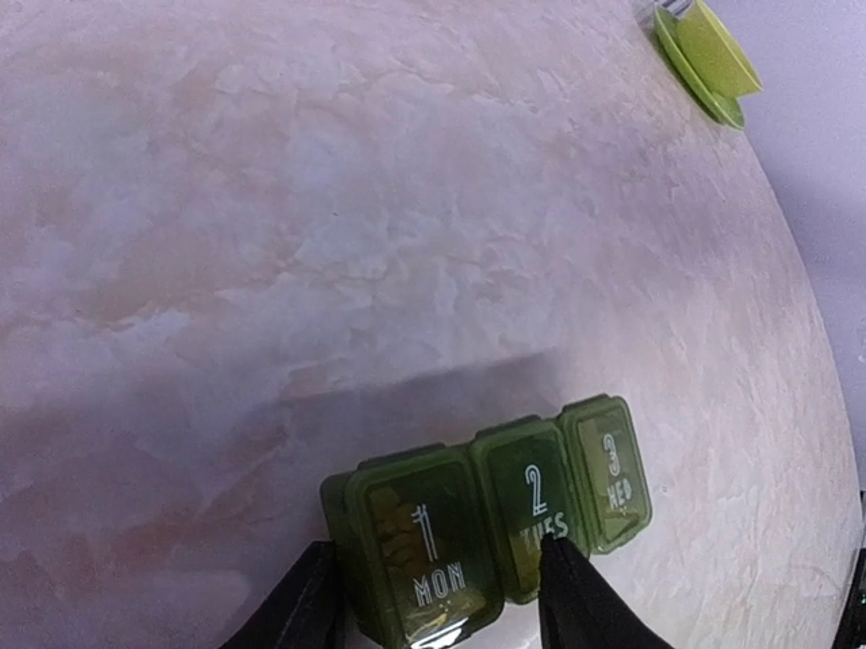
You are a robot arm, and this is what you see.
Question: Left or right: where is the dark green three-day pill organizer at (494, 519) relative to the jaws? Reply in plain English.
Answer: My answer: right.

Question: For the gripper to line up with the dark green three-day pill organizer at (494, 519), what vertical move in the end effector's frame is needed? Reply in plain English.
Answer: Approximately 0.8 cm up.

